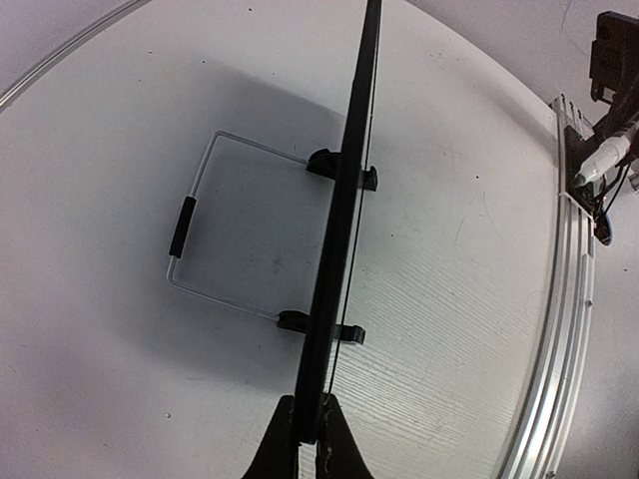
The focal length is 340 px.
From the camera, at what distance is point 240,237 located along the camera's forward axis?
11.69 inches

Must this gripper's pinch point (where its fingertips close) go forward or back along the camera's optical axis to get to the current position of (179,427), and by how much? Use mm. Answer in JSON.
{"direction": "forward", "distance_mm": 131}

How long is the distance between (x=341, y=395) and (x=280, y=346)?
0.225 ft

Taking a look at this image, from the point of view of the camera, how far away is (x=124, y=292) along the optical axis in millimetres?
252

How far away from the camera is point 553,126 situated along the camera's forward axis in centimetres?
53.9

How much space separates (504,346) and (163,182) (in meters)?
0.398

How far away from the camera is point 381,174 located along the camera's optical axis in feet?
1.194

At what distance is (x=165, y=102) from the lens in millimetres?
328

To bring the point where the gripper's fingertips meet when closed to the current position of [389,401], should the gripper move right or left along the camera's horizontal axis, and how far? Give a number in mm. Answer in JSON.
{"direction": "right", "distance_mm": 70}

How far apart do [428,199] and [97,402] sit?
385 mm

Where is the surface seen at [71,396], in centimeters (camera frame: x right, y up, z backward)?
(-19.5, -13.3, -20.7)

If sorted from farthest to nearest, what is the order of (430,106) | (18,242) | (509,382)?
(430,106), (509,382), (18,242)

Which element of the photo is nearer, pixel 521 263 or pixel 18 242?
pixel 18 242

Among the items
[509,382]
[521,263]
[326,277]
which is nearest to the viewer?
[326,277]

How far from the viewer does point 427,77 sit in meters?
0.463

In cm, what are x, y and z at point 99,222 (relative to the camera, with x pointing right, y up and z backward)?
(-19.1, 1.0, -26.6)

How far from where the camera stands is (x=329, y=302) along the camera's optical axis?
0.247 feet

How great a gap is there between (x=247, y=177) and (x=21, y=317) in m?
0.252

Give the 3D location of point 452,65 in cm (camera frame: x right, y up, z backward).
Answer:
(24.3, 28.8, -50.1)

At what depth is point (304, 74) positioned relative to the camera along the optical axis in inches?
15.47

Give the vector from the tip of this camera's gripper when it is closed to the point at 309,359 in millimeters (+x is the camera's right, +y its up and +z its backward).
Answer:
(-1, 23, 20)

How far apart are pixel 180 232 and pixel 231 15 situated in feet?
1.111

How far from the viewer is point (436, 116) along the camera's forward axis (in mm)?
430

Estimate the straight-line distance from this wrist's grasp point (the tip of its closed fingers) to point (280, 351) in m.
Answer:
0.183

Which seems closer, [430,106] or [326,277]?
[326,277]

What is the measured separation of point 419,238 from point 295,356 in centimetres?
17.8

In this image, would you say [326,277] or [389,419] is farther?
[389,419]
